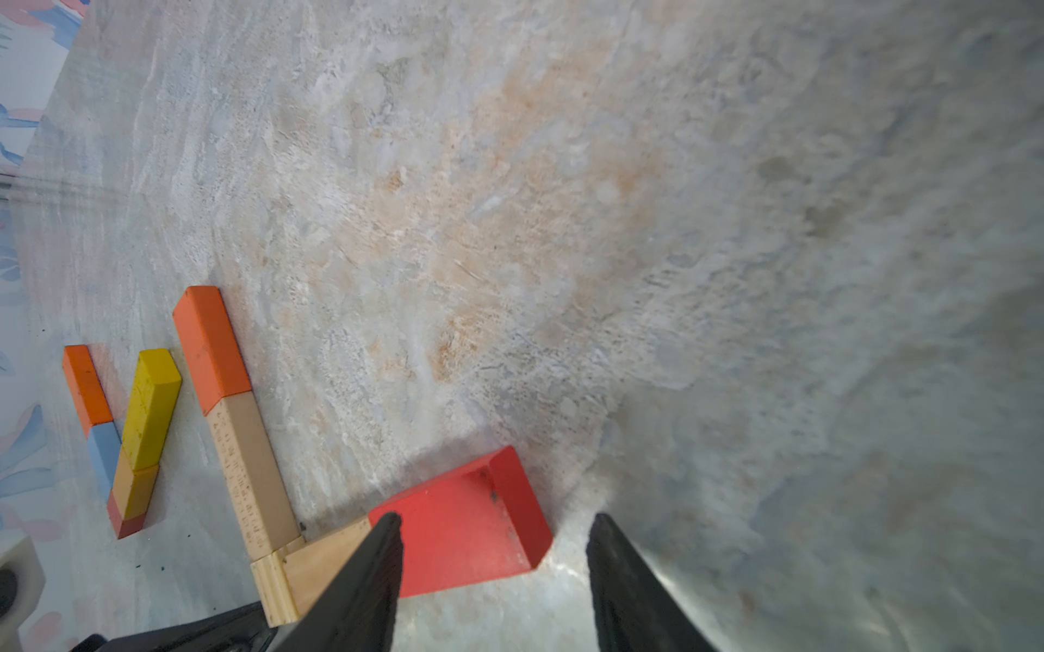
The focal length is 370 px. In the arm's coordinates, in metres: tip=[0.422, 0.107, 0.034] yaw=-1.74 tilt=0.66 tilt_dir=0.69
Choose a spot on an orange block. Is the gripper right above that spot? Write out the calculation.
Orange block: pixel (208, 345)
Where the gripper would land: (512, 521)
Offset right in the image ≈ -0.180 m
Offset up in the image ≈ 0.035 m
Image right, in the arm's axes = (cos(yaw), sin(yaw)) = (cos(-1.74), sin(-1.74)) = (-0.168, -0.986)
Image up, in the arm's axes = (-sin(yaw), cos(yaw)) = (0.986, -0.168)
Move = offset right × image right + offset up × image up = -0.180 × (-0.168, -0.986) + 0.035 × (0.986, -0.168) = (0.065, 0.172) m
Target = tip + move = (0.422, 0.107) + (0.065, 0.172) = (0.487, 0.279) m
Distance to move = √(0.065² + 0.172²) = 0.184 m
Lined up (within 0.02 m)? 0.184 ≥ 0.02, so no
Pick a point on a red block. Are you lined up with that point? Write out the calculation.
Red block: pixel (476, 533)
Where the gripper would land: (512, 521)
Offset right in the image ≈ -0.013 m
Offset up in the image ≈ -0.007 m
Image right, in the arm's axes = (cos(yaw), sin(yaw)) = (cos(-1.74), sin(-1.74)) = (-0.168, -0.986)
Image up, in the arm's axes = (-sin(yaw), cos(yaw)) = (0.986, -0.168)
Move = offset right × image right + offset up × image up = -0.013 × (-0.168, -0.986) + (-0.007) × (0.986, -0.168) = (-0.005, 0.014) m
Target = tip + move = (0.422, 0.107) + (-0.005, 0.014) = (0.417, 0.121) m
Distance to move = √((-0.005)² + 0.014²) = 0.015 m
Lined up (within 0.02 m)? 0.015 < 0.02, so yes
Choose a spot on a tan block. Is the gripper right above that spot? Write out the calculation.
Tan block: pixel (252, 476)
Where the gripper would land: (512, 521)
Offset right in the image ≈ -0.147 m
Offset up in the image ≈ -0.024 m, ignoring height (the point only appears above the landing spot because of the viewpoint)
Image right, in the arm's axes = (cos(yaw), sin(yaw)) = (cos(-1.74), sin(-1.74)) = (-0.168, -0.986)
Image up, in the arm's axes = (-sin(yaw), cos(yaw)) = (0.986, -0.168)
Move = offset right × image right + offset up × image up = -0.147 × (-0.168, -0.986) + (-0.024) × (0.986, -0.168) = (0.001, 0.149) m
Target = tip + move = (0.422, 0.107) + (0.001, 0.149) = (0.423, 0.256) m
Distance to move = √(0.001² + 0.149²) = 0.149 m
Lined up (within 0.02 m)? 0.149 ≥ 0.02, so no
